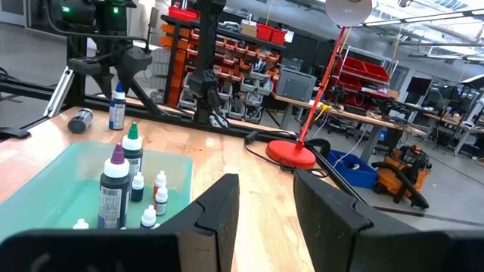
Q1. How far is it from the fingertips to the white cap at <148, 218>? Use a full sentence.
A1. The gap from the gripper tips to the white cap at <148, 218> is around 25.7 centimetres.

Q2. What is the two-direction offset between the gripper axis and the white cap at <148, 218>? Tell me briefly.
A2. Move 13.3 centimetres to the left and 15.2 centimetres down.

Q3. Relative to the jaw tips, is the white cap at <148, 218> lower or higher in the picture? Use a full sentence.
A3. In the picture, the white cap at <148, 218> appears lower than the jaw tips.

